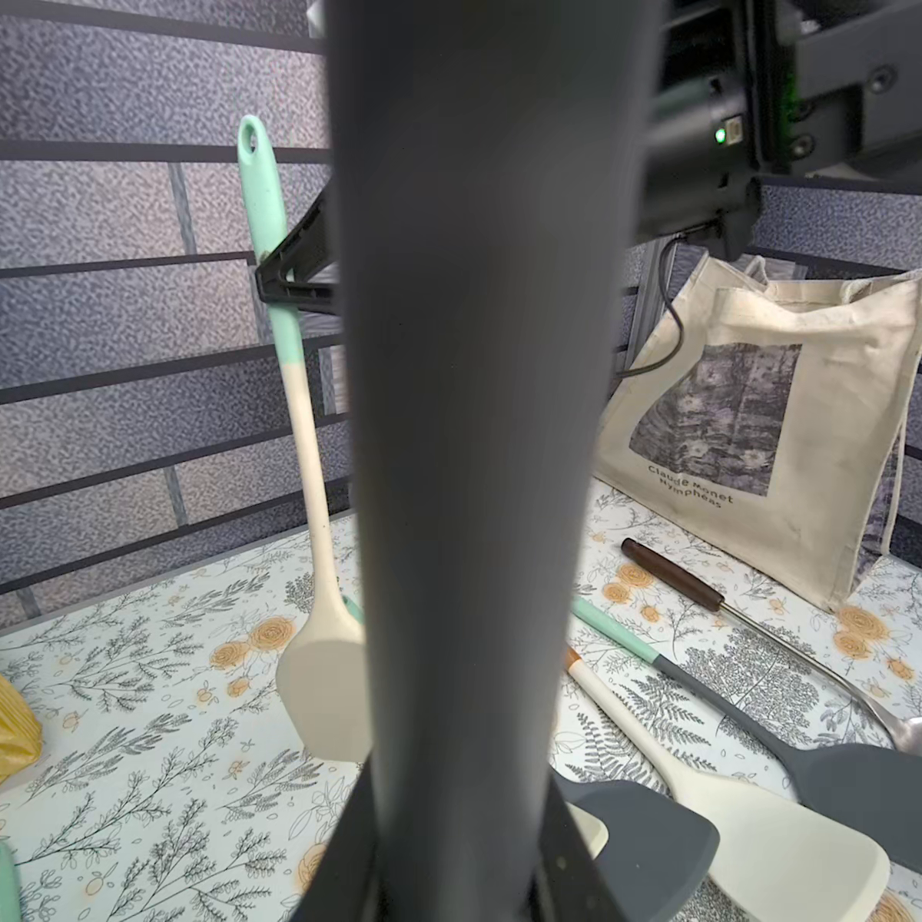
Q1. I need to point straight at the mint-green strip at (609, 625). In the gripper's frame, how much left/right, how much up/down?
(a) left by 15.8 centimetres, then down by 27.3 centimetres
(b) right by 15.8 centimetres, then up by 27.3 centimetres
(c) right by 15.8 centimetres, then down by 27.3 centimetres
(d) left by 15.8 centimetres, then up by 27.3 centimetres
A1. (c)

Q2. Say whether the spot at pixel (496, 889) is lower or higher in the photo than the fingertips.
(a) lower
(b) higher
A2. (a)

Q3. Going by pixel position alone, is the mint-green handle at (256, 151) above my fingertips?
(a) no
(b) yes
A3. (b)

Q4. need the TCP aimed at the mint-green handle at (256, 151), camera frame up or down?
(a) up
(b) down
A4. (a)

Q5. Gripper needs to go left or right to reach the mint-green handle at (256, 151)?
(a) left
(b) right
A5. (a)

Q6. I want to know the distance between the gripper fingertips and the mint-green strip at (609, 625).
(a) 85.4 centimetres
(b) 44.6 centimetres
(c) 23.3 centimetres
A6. (b)

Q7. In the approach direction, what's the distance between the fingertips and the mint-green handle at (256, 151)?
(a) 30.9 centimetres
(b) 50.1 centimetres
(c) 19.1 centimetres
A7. (c)

